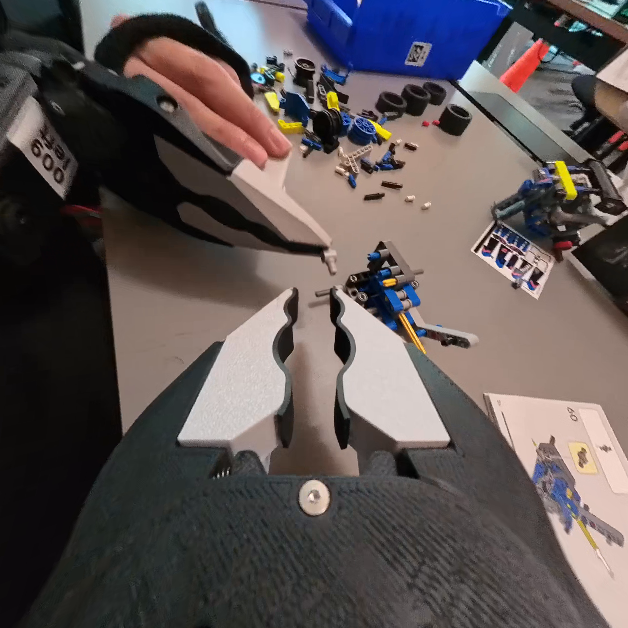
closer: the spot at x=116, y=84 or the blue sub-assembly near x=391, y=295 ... The spot at x=116, y=84
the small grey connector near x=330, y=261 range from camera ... 161 mm
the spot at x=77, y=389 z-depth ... 142 mm
